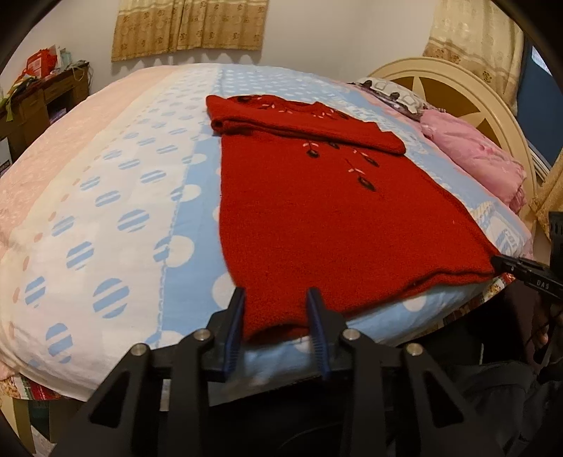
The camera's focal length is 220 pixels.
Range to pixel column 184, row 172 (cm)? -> About 22 cm
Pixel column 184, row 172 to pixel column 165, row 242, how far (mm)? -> About 104 mm
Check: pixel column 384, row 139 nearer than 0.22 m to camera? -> No
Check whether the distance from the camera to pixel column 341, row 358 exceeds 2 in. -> Yes
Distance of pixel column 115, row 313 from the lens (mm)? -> About 107 mm
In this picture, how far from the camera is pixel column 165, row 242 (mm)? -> About 150 mm
